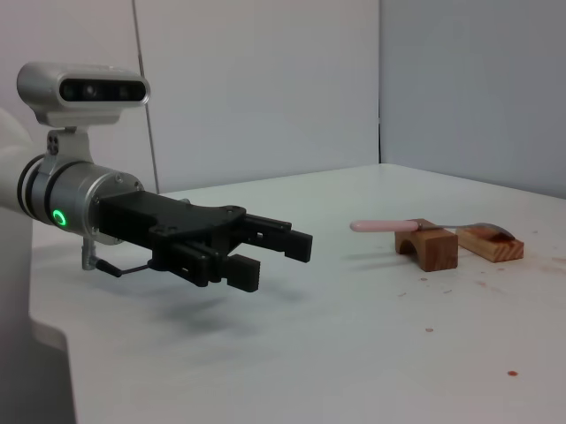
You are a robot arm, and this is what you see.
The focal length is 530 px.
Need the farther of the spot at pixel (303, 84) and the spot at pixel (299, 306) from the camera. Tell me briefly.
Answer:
Probably the spot at pixel (303, 84).
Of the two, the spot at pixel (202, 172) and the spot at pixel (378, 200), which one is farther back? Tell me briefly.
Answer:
Probably the spot at pixel (202, 172).
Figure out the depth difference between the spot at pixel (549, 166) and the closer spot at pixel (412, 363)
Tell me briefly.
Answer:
By about 0.377 meters.
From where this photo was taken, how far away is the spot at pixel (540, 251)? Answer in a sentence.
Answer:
I'd say 0.491 meters.
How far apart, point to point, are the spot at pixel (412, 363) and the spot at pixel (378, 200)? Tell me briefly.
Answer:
Close to 0.414 meters.
